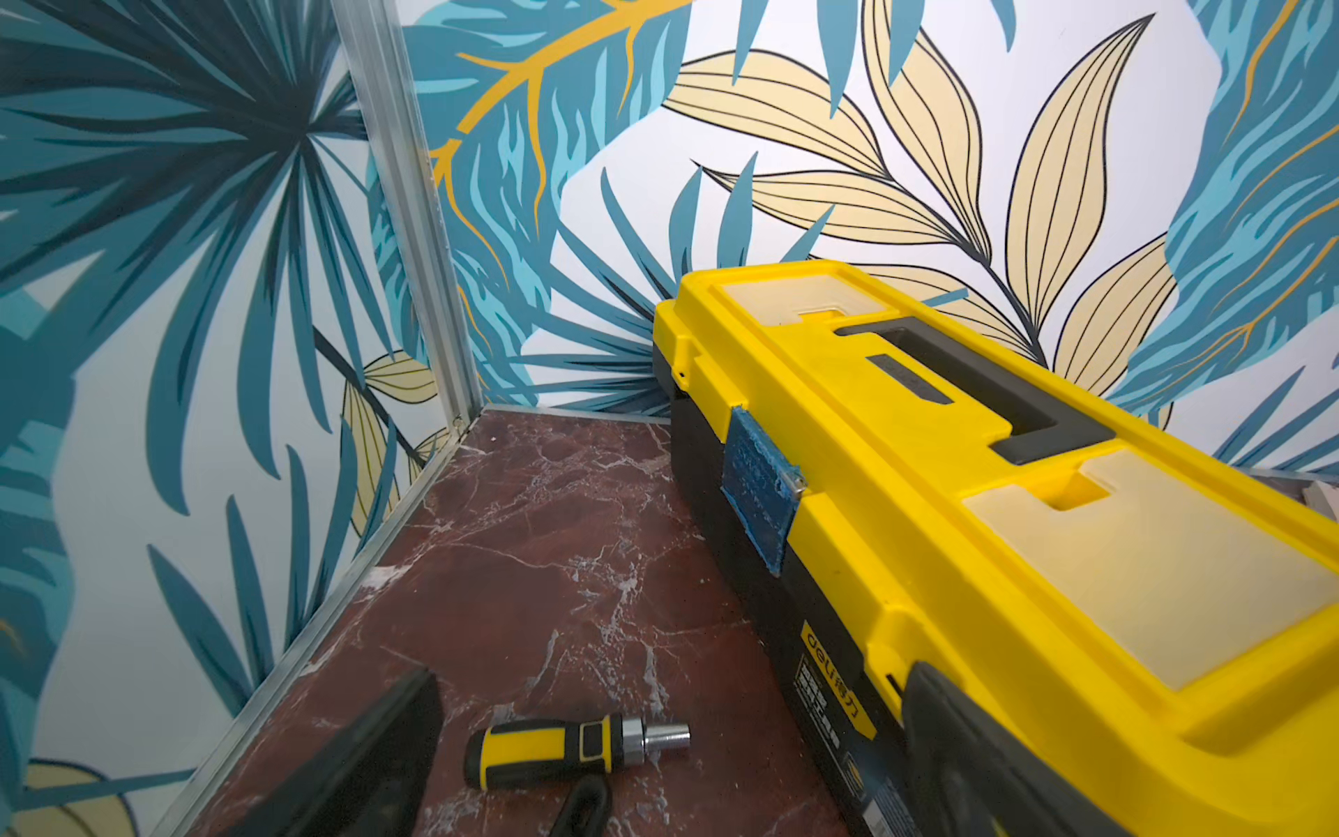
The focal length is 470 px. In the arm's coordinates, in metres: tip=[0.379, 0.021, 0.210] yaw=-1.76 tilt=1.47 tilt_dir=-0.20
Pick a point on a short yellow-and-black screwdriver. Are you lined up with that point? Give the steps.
Short yellow-and-black screwdriver: pixel (577, 747)
Spot straight below the gripper: below the picture
Offset right in the picture ≈ -0.035 m
Offset up in the picture ≈ 0.066 m
Picture right, in the arm's axes = (cos(yaw), sin(yaw)) = (cos(-1.76), sin(-1.76)) = (-0.188, -0.982)
Picture up, in the arm's axes = (-sin(yaw), cos(yaw)) = (0.982, -0.188)
Move = offset right × picture right + offset up × picture up = -0.035 × (-0.188, -0.982) + 0.066 × (0.982, -0.188) = (0.071, 0.022) m
Target = tip + move = (0.379, 0.021) + (0.071, 0.022) = (0.450, 0.043) m
Length of the move = √(0.071² + 0.022²) = 0.074 m
Lined up (within 0.02 m)? 0.074 ≥ 0.02, so no
